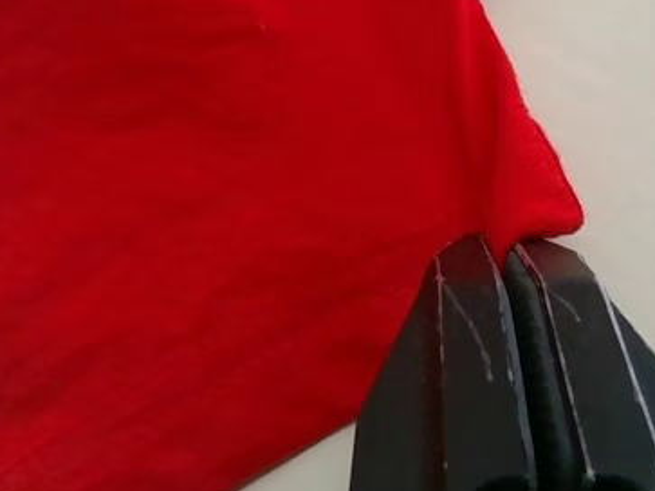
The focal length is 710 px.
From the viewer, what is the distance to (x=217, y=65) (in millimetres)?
128

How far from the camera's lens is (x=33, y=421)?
0.120m

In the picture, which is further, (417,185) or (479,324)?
(417,185)

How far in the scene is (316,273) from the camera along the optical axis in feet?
0.364

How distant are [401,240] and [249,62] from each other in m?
0.044

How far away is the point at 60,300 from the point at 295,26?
0.061 m

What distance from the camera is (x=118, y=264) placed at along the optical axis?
125 mm

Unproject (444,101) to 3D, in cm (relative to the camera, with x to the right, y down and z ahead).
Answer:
(1.8, -2.2, 10.8)

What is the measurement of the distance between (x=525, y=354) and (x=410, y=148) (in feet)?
0.161

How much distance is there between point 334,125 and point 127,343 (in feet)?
0.158

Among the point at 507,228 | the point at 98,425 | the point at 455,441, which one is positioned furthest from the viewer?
the point at 98,425

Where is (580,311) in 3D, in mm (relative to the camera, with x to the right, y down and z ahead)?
(25, 6, 68)

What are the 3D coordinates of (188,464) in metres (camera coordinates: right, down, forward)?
(-0.020, 0.033, 0.112)

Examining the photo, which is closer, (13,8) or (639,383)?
(639,383)

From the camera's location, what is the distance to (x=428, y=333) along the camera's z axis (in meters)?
0.071

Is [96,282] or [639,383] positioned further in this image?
[96,282]

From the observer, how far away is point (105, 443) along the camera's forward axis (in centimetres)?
11.6

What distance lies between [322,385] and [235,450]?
0.64 inches

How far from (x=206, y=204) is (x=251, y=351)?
2.6 cm

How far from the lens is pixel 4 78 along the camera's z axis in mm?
143

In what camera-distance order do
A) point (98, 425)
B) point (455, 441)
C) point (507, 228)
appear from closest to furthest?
point (455, 441), point (507, 228), point (98, 425)

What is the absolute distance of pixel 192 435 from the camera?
0.369ft

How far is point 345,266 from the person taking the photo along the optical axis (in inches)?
4.31
